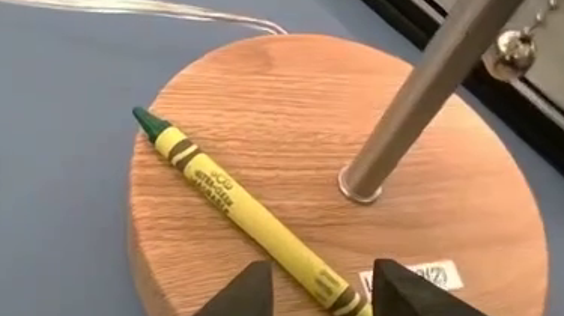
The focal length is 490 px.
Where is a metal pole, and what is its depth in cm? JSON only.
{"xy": [364, 176], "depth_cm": 14.2}
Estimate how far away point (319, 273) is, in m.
0.126
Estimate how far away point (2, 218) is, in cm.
15.2
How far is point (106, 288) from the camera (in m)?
0.148
